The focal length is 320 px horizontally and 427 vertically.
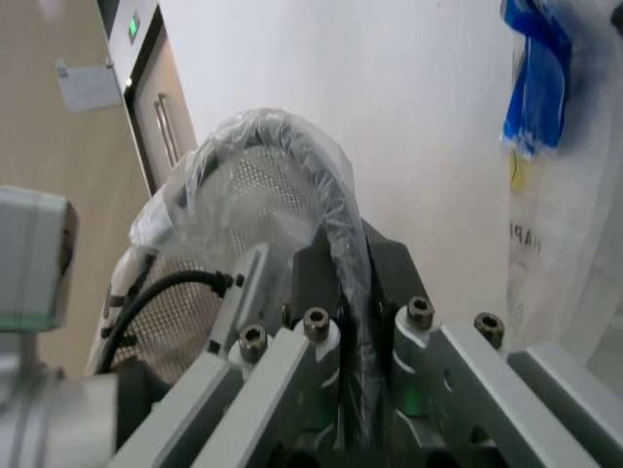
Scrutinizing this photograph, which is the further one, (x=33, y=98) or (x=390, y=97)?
(x=33, y=98)

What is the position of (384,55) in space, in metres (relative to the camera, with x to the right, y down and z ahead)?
(0.113, -0.204, 0.474)

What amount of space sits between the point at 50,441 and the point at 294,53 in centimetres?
57.0

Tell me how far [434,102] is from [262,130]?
14.48 inches

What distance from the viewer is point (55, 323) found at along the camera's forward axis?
0.13m

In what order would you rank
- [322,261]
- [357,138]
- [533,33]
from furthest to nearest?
1. [357,138]
2. [533,33]
3. [322,261]

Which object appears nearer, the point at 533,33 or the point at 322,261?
the point at 322,261

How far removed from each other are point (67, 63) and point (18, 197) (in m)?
2.33

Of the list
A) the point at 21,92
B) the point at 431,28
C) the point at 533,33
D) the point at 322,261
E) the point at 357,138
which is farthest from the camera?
the point at 21,92

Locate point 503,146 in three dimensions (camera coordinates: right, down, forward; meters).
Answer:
(0.242, -0.083, 0.390)

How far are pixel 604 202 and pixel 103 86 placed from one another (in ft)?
7.99

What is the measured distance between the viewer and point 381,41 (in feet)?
1.55

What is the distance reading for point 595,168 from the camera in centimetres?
27.6

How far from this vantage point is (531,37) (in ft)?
0.89

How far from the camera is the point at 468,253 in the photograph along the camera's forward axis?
441 mm

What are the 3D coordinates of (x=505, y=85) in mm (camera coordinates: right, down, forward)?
(237, -136, 377)

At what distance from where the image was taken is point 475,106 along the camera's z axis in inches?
15.87

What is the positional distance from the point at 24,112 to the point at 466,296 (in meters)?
2.25

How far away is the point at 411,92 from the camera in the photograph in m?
0.46

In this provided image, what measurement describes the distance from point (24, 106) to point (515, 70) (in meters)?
2.28

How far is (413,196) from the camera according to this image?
48.1cm

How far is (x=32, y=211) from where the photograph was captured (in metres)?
0.12
